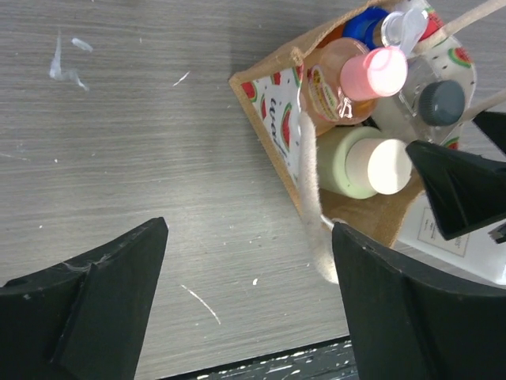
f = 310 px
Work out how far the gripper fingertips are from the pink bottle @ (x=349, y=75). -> 0.125 m
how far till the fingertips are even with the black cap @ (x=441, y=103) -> 0.121 m
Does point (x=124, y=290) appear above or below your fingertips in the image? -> below
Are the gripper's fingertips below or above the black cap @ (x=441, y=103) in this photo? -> below
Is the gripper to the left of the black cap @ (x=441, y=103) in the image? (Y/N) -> Y
